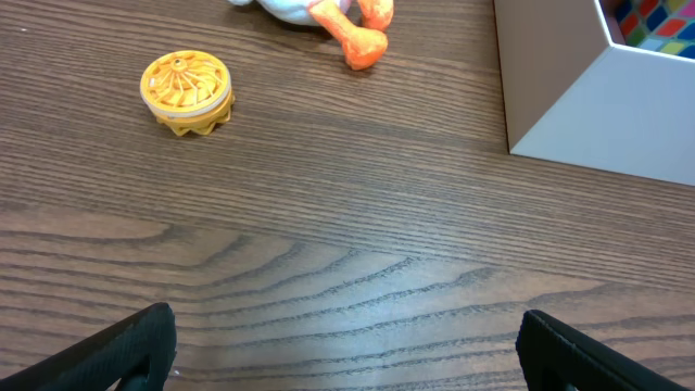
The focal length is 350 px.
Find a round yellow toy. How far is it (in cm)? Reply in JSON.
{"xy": [187, 92], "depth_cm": 20.2}
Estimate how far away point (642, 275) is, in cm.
21.3
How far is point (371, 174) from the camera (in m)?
0.222
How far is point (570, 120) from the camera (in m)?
0.208
